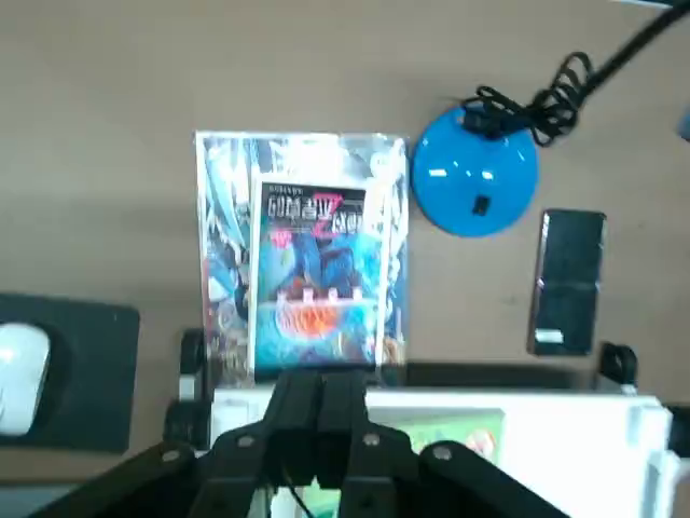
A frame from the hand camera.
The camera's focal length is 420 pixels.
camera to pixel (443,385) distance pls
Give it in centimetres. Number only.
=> 47.4
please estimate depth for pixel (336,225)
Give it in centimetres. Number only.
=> 41.9
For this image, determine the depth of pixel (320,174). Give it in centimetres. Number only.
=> 42.6
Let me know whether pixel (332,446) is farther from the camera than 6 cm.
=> Yes.
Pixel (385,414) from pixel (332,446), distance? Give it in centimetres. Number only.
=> 23.7
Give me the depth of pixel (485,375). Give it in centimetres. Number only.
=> 47.8
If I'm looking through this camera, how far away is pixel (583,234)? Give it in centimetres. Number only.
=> 46.7
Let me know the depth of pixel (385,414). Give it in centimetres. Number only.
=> 33.3
